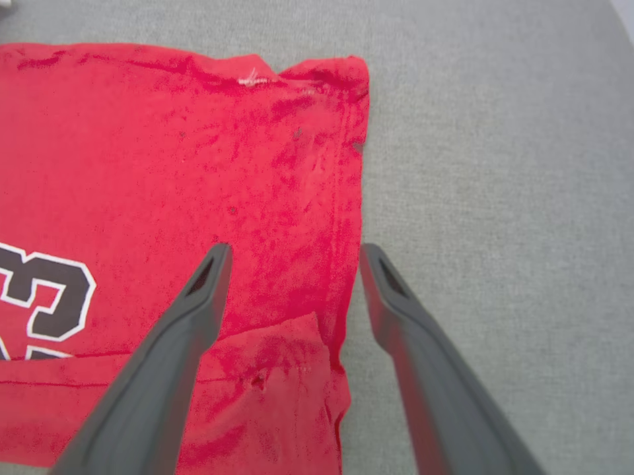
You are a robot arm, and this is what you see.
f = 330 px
1. Looking at this photo, what's the depth of the spot at (345, 192) in meters? Roughly is fine.
0.20
2. Looking at this photo, what's the depth of the spot at (539, 396) in meters? Roughly is fine.
0.18
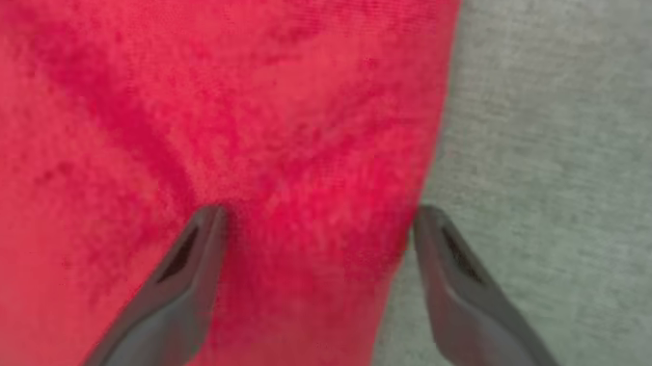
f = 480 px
3. Looking at this photo, what's the depth of the spot at (111, 158) in meters? Roughly is fine.
0.12
4. Looking at this photo, what's the depth of the spot at (215, 215) in meters? Roughly is fine.
0.10
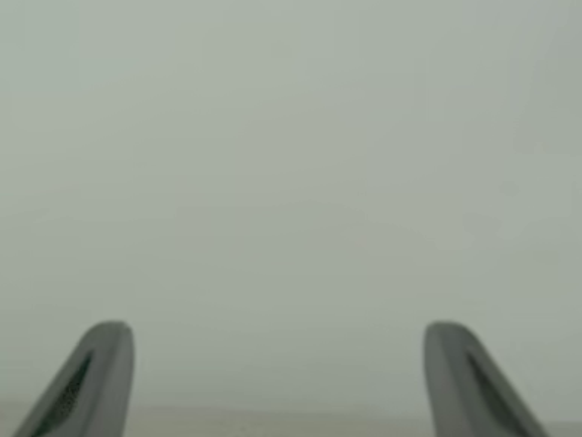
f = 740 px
5. Looking at this photo, what's the depth of the spot at (80, 265) in meters? Roughly is fine.
0.66
6. Looking at this photo, what's the depth of the spot at (307, 303) in meters? Roughly is fine.
0.64
